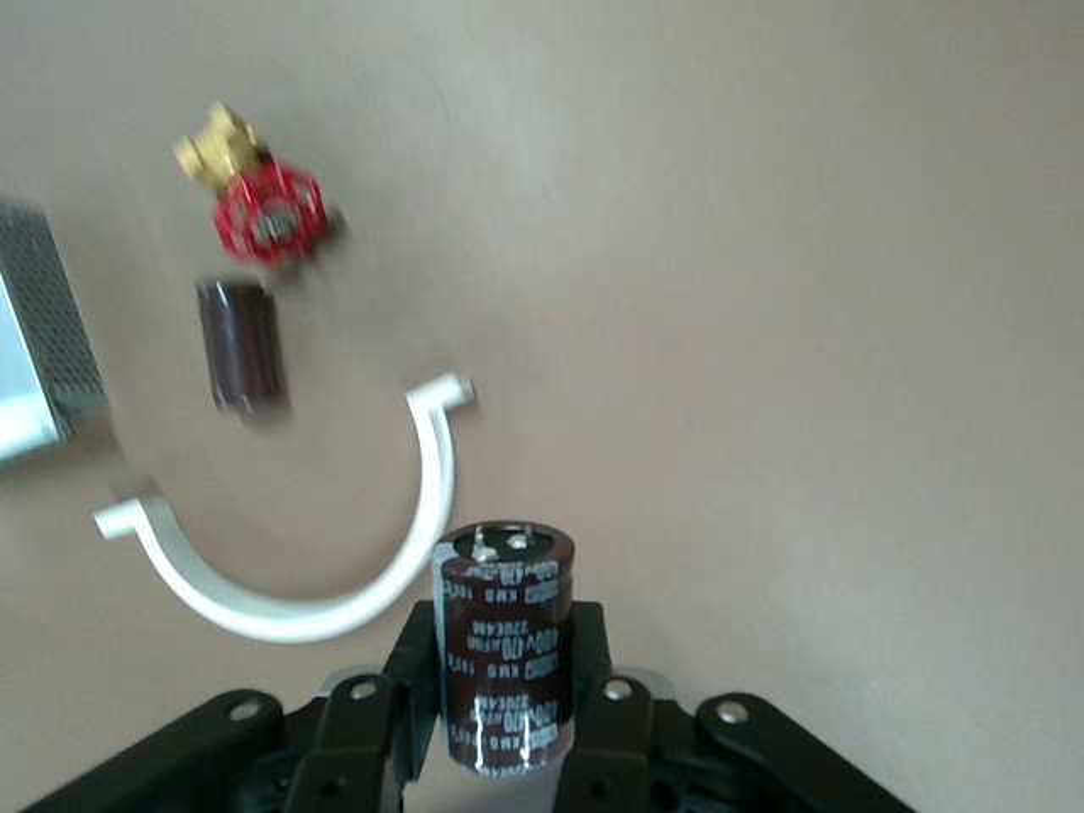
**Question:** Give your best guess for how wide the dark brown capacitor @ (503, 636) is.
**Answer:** 2.8 cm

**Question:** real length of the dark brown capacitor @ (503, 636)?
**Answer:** 5.3 cm

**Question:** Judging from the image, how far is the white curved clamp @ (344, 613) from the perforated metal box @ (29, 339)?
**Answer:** 20.0 cm

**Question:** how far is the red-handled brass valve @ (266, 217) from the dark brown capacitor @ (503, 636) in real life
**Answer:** 24.1 cm

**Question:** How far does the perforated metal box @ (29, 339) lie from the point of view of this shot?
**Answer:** 31.1 cm

